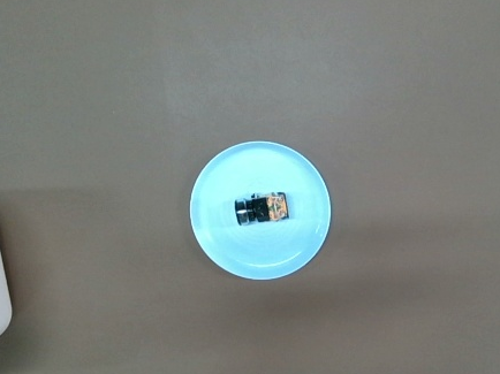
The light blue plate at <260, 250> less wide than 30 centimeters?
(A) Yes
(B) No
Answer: A
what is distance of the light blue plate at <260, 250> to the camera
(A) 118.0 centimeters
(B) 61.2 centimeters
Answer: B
